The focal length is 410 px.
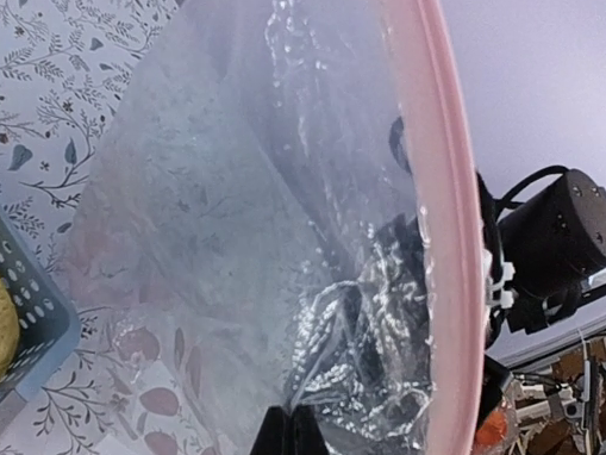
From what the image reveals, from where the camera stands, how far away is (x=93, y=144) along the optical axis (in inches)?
15.28

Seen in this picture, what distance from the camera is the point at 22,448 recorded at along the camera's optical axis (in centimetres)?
20.8

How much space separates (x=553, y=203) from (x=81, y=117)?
435 mm

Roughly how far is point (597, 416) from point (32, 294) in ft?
2.857

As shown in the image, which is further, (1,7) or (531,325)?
(1,7)

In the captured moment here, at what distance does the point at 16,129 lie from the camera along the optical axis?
1.004 feet

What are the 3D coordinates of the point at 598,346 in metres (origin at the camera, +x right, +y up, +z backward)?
(0.575, -0.233, -0.626)

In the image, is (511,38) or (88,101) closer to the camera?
(88,101)

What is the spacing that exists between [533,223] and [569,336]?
0.637 meters

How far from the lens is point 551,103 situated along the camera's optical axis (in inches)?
22.72

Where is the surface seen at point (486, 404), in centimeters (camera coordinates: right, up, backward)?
(8.7, -8.3, -16.6)

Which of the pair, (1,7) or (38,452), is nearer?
(38,452)

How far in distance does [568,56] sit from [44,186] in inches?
30.04

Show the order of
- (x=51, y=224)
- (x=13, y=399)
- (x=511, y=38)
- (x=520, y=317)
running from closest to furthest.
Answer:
(x=13, y=399) → (x=520, y=317) → (x=51, y=224) → (x=511, y=38)

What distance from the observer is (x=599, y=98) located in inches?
21.40

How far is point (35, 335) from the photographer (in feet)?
0.747

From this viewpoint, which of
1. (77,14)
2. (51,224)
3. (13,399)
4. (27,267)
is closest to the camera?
(13,399)

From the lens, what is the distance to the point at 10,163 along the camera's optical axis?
0.290 m

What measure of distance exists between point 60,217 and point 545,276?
0.373 meters

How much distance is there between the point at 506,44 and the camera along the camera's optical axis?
57.6 centimetres

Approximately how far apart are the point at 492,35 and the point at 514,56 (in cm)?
5.2

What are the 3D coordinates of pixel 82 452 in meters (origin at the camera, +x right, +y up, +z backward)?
(-0.166, -0.173, -0.246)

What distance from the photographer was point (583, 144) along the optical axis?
576 mm
